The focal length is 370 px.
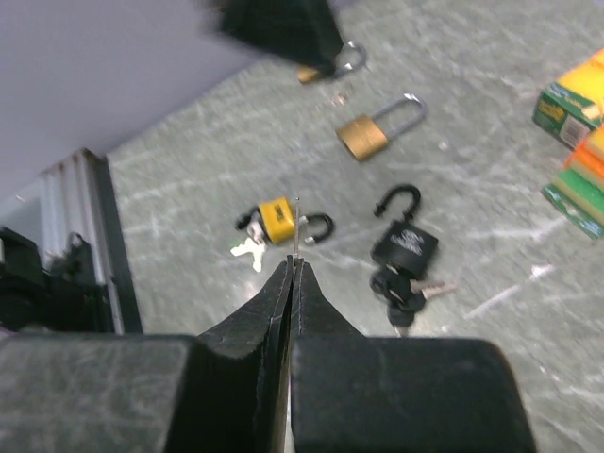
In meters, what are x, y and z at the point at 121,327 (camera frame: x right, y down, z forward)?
(-0.243, 0.133, 0.477)

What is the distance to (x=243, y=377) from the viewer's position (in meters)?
0.046

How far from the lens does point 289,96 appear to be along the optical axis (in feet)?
1.836

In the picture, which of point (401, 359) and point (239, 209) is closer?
point (401, 359)

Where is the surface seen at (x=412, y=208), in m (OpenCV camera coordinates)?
(0.114, -0.018, 0.409)

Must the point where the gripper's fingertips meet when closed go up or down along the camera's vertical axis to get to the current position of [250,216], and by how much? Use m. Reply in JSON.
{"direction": "up", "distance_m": 0.028}

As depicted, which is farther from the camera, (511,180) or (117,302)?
(117,302)

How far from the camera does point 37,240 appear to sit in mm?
585

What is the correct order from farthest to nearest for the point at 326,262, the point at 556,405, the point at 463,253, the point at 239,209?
the point at 239,209 > the point at 326,262 > the point at 463,253 > the point at 556,405

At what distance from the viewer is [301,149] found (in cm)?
50.7

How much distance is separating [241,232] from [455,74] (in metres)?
0.350

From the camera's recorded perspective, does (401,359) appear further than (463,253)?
No

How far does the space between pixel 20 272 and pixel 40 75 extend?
0.312 meters

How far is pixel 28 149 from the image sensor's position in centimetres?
60.6

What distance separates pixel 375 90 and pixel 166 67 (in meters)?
0.339

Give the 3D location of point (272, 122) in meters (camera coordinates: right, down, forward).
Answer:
(-0.054, -0.151, 0.547)

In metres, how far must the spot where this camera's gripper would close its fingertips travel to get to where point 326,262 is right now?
0.277

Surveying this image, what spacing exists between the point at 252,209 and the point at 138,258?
0.187 m

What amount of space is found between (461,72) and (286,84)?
0.252m

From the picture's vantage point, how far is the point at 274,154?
51.9 cm

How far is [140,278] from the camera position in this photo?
0.495 metres

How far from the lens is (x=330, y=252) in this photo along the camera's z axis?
0.428 meters

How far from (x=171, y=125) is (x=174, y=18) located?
6.32 inches

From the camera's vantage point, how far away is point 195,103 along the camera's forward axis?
621 mm

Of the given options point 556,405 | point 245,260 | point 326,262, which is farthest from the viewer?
point 245,260

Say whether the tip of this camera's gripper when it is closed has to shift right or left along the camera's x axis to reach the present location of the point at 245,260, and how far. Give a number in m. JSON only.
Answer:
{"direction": "left", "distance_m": 0.072}

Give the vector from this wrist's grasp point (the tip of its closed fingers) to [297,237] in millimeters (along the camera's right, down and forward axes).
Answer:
(-8, -3, 294)
